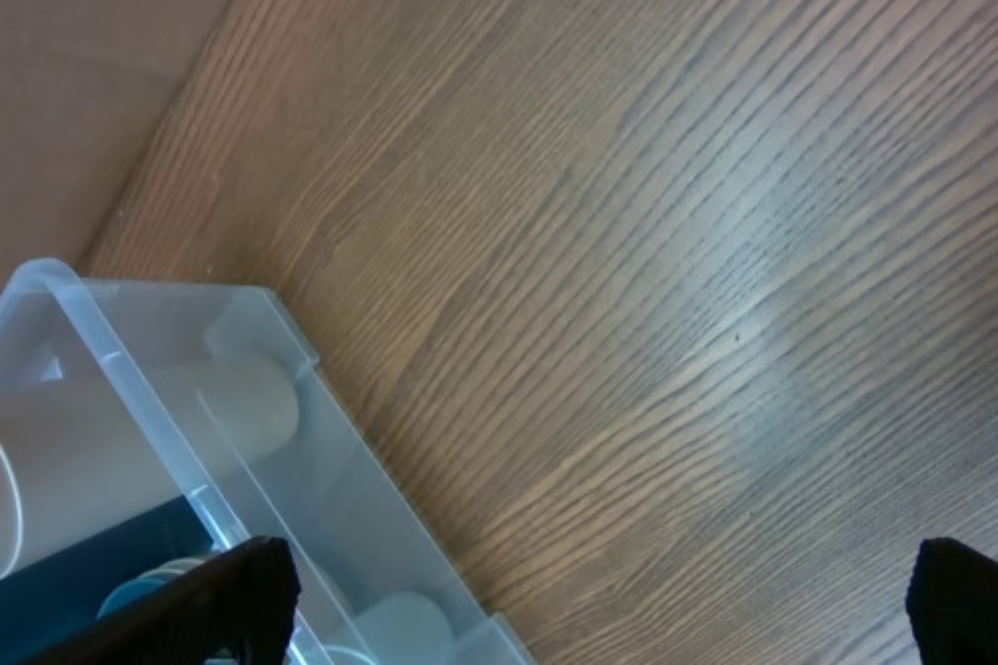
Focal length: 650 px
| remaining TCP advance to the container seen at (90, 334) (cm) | 21 |
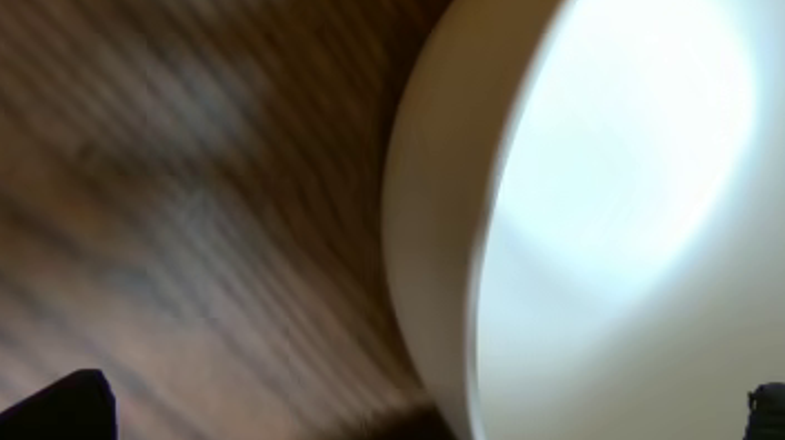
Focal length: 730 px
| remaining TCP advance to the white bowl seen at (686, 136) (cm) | 14 |
